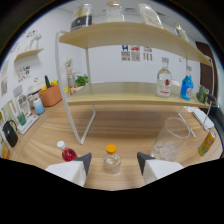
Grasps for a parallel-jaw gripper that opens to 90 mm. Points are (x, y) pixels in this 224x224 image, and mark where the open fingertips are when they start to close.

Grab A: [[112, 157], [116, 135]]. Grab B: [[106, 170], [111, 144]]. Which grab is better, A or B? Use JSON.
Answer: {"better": "B", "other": "finger_hits_object"}

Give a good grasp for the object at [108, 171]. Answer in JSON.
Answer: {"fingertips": [[100, 153], [121, 162]]}

